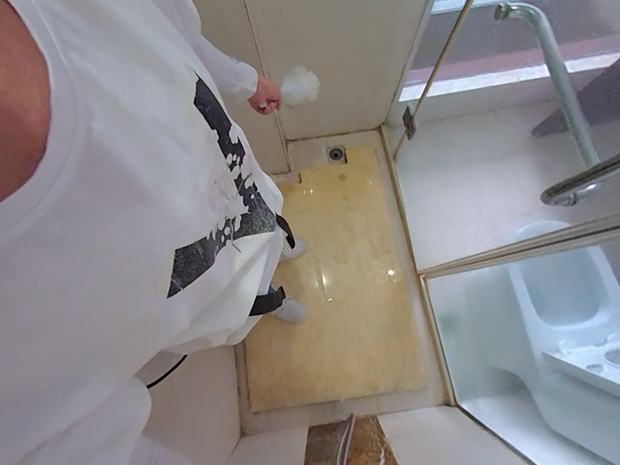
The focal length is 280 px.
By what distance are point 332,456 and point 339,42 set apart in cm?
156.1

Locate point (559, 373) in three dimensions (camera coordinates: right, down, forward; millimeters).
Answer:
(708, 401, 786)

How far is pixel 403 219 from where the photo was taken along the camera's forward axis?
135.5cm

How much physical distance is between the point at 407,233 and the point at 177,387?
115.1 cm

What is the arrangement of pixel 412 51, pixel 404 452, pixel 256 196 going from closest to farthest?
pixel 256 196, pixel 404 452, pixel 412 51

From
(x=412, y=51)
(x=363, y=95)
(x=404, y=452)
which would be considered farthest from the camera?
(x=363, y=95)

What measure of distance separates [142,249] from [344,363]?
1.16 meters

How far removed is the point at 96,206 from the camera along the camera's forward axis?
0.15 metres

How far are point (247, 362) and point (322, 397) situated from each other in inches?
13.63

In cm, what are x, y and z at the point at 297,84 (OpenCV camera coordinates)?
(-3.8, -44.2, 83.0)

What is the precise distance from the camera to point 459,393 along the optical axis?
3.585 ft

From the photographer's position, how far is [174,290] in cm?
19.8

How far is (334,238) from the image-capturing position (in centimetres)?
131.2

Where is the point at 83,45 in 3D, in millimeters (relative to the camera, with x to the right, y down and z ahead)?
(-120, -99, 147)

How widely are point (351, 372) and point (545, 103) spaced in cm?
141.4

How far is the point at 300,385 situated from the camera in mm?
1160

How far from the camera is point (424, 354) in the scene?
46.07 inches

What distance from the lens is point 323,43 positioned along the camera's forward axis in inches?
44.96

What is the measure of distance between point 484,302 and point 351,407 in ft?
2.27

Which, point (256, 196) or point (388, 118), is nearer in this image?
point (256, 196)

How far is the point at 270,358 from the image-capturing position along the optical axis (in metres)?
1.17

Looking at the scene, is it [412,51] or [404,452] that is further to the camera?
[412,51]

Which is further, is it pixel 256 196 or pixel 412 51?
pixel 412 51
